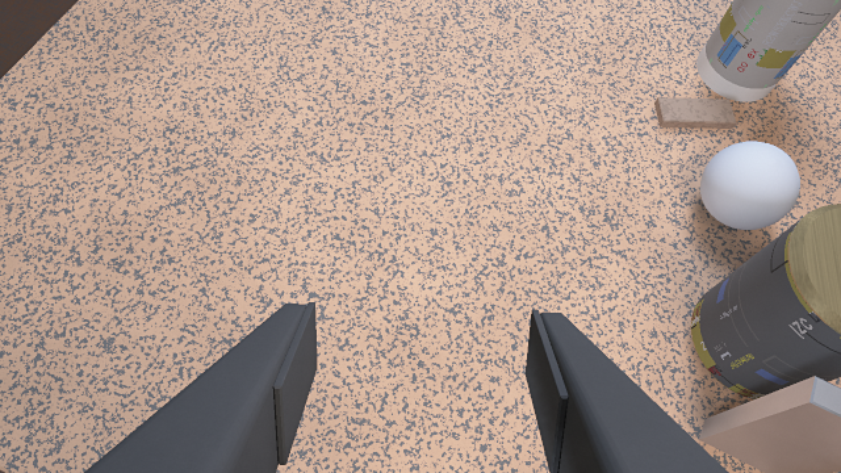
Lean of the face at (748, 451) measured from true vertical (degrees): 0
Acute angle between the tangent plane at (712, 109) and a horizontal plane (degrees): 0
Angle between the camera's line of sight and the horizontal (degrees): 63
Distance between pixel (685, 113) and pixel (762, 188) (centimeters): 9.9
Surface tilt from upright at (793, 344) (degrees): 0
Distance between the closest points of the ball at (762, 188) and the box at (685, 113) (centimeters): 4.1
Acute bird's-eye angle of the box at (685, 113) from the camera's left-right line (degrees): 1
